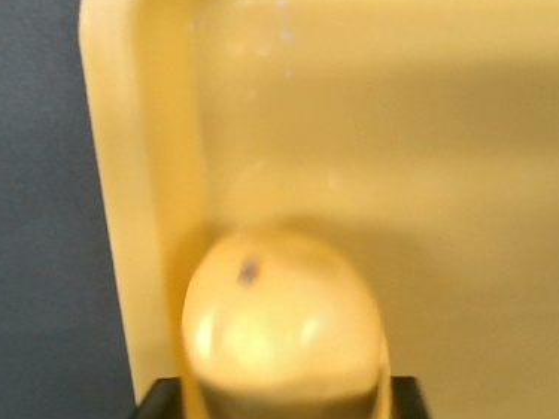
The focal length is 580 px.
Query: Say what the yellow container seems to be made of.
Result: Smooth plastic
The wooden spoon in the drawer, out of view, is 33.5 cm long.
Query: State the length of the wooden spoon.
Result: The wooden spoon is 33.5 cm long.
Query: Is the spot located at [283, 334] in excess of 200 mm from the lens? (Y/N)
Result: N
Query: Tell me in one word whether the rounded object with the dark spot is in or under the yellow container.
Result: In
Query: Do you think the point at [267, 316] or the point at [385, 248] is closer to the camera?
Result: point at [267, 316]
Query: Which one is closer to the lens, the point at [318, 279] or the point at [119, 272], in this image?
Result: point at [318, 279]
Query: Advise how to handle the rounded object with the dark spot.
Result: Grip it gently but securely
